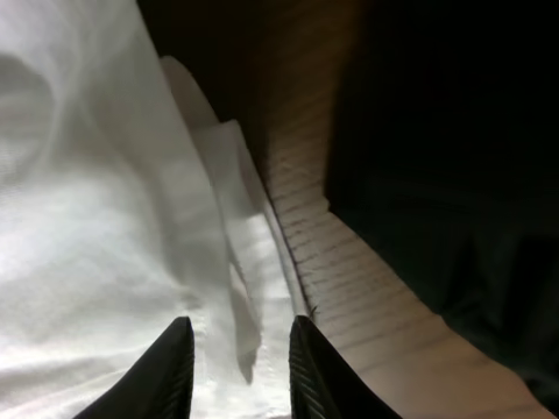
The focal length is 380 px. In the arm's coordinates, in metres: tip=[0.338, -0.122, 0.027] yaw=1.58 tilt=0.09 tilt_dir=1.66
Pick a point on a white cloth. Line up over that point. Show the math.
White cloth: at (63, 236)
Where the gripper would land: (233, 265)
Offset right in the picture ≈ -0.055 m
Offset up in the picture ≈ 0.011 m
Picture right, in the arm's axes = (cos(yaw), sin(yaw)) = (cos(1.58), sin(1.58)) = (-0.009, 1.000)
Picture up, in the arm's axes = (-sin(yaw), cos(yaw)) = (-1.000, -0.009)
Move = offset right × picture right + offset up × picture up = -0.055 × (-0.009, 1.000) + 0.011 × (-1.000, -0.009) = (-0.011, -0.055) m
Goal = tip + move = (0.338, -0.122) + (-0.011, -0.055) = (0.327, -0.177) m
Distance to move = √((-0.011)² + (-0.055)²) = 0.056 m
Lined up before moving (within 0.02 m)? 0.056 ≥ 0.02, so no
